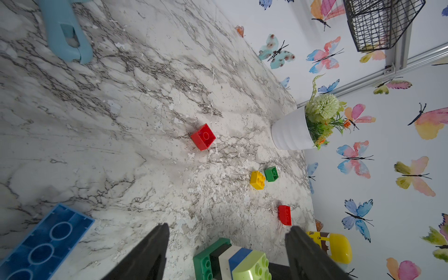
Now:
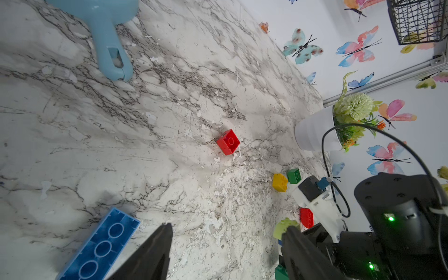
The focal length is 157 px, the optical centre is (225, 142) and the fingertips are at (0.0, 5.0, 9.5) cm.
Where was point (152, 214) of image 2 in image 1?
[112, 213]
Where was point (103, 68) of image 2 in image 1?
[53, 46]
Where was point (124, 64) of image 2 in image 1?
[81, 44]
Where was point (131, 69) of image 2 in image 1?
[91, 52]
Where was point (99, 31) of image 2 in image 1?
[49, 4]
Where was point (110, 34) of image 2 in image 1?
[63, 9]
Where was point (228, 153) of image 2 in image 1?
[203, 148]
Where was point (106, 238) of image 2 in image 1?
[47, 240]
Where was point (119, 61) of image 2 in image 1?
[75, 41]
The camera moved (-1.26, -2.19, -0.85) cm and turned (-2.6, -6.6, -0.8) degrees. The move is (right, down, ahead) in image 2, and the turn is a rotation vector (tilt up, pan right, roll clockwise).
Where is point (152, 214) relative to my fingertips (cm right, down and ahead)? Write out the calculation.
Match in image 1: (112, 213)
Lens distortion: small
Without the rotation = (112, 213) rotated by (2.6, 6.6, 0.8) degrees = (138, 199)
Parallax in y = 199 − 214 = -15 px
Pixels from centre = 199 − 142 = 57 px
Depth = (focal length × move down − pixels from centre × move ahead) / parallax = (157 × (-2.19) − 57 × (-0.85)) / (-15) = (-343.83 − (-48.45)) / (-15) = -295.38 / (-15) = 19.7 cm
Right of the camera ≈ -9.3 cm
Down from the camera ≈ 8.4 cm
Offset = (right, down, depth) − fingertips = (-9.3, 8.4, 19.7) − (0.0, 5.0, 9.5) = (-9.3, 3.4, 10.2) cm
Between the fingers? no
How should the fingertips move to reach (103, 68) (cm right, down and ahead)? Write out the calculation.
Match in image 1: (53, 46)
Lens distortion: small
Without the rotation = (53, 46) rotated by (2.6, 6.6, 0.8) degrees = (86, 45)
Parallax in y = 45 − 68 = -23 px
Pixels from centre = 45 − 142 = -97 px
Depth = (focal length × move down − pixels from centre × move ahead) / parallax = (157 × (-2.19) − (-97) × (-0.85)) / (-23) = (-343.83 − 82.45) / (-23) = -426.28 / (-23) = 18.5 cm
Right of the camera ≈ -14.5 cm
Down from the camera ≈ -8.2 cm
Offset = (right, down, depth) − fingertips = (-14.5, -8.2, 18.5) − (0.0, 5.0, 9.5) = (-14.5, -13.2, 9.0) cm
Between the fingers? no
